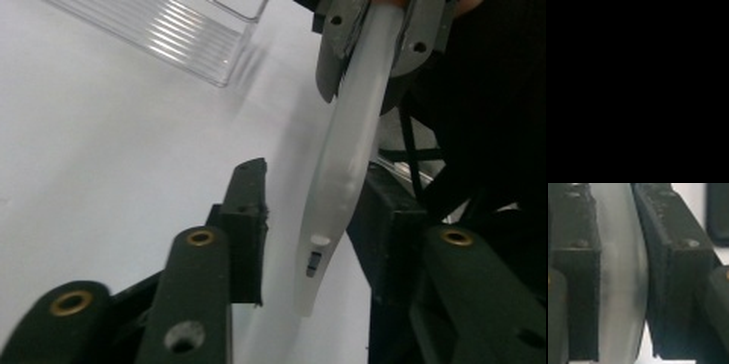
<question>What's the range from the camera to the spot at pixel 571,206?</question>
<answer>95 mm</answer>
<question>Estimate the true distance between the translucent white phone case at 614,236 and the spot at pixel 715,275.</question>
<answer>26 mm</answer>
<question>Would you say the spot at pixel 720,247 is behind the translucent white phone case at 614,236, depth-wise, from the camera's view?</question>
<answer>Yes</answer>
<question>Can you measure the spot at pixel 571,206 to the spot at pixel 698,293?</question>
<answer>36 mm</answer>
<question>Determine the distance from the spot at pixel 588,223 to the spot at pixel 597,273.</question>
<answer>14 mm</answer>
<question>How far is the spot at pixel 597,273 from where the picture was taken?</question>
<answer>81 mm</answer>
